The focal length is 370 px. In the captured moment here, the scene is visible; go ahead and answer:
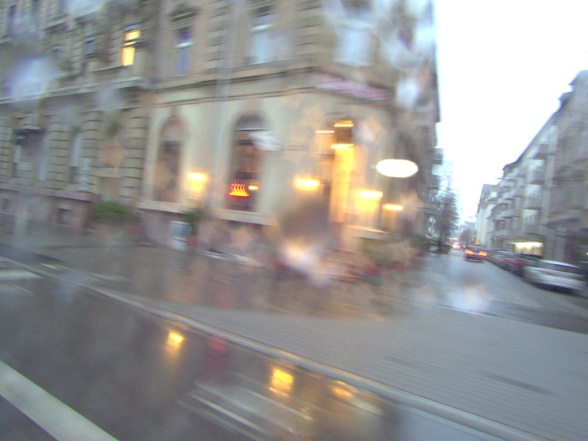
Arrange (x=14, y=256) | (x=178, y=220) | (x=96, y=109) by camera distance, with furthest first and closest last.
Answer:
(x=96, y=109), (x=178, y=220), (x=14, y=256)

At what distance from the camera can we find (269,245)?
11.9 meters

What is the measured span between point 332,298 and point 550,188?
3706 centimetres

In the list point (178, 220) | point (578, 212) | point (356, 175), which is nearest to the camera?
point (356, 175)

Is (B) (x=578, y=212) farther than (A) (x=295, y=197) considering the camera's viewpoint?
Yes

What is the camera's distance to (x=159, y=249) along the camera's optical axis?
44.4 feet

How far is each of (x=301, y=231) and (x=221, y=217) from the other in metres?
3.58

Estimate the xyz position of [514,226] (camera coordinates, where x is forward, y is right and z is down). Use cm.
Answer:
(5586, 3379, 95)

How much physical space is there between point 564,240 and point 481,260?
32.9ft

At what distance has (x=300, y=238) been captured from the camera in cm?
1080

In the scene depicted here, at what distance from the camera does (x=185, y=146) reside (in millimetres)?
14690

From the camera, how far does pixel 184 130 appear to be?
48.5ft

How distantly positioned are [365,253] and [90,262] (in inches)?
306

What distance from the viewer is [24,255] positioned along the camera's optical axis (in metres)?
9.36

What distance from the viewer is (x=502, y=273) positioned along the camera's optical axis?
25.6m

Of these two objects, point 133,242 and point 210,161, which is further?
point 133,242

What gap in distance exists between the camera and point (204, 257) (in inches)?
505

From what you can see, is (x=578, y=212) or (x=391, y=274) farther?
(x=578, y=212)

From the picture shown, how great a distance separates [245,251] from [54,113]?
1482cm

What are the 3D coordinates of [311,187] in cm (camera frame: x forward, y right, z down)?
(1165, 55, -99)

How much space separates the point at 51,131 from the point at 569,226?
36.5 m

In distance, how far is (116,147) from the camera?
17.6 m

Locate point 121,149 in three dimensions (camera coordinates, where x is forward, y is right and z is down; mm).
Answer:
(17401, -7974, -3140)
